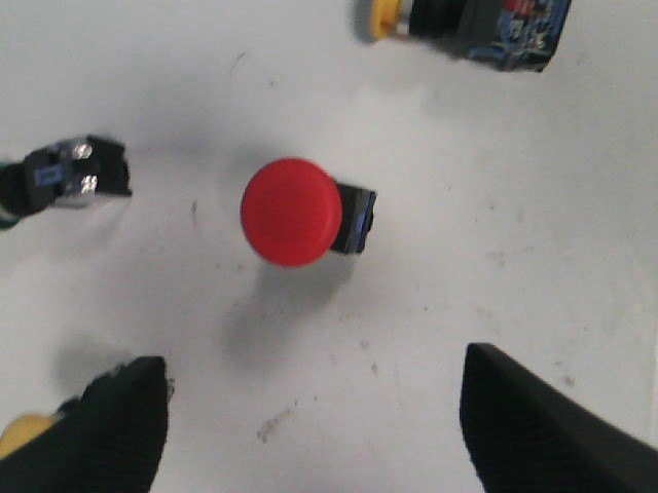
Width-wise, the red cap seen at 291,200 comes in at 3.9 centimetres.
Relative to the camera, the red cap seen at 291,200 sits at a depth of 19.0 centimetres.
